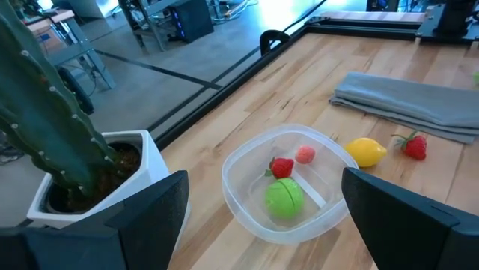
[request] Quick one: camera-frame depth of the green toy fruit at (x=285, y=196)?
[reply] That's 0.310 m.
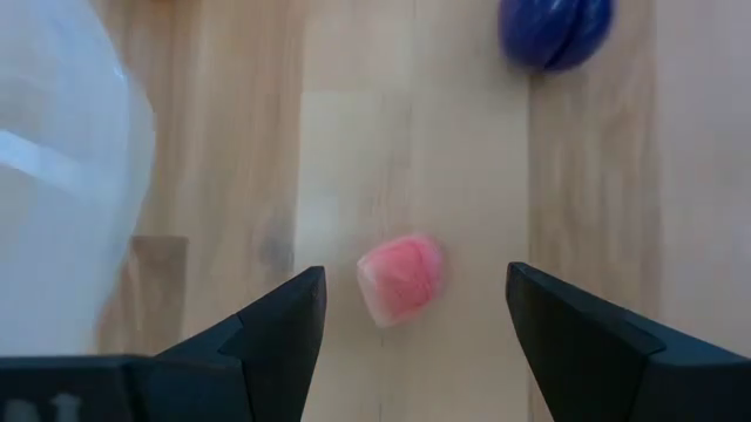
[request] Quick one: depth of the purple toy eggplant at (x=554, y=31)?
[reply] That's 0.116 m.
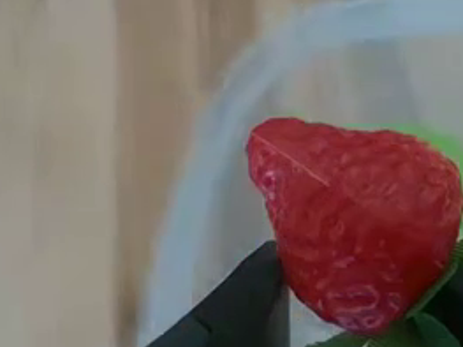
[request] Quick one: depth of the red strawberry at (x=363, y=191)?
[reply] That's 0.086 m.
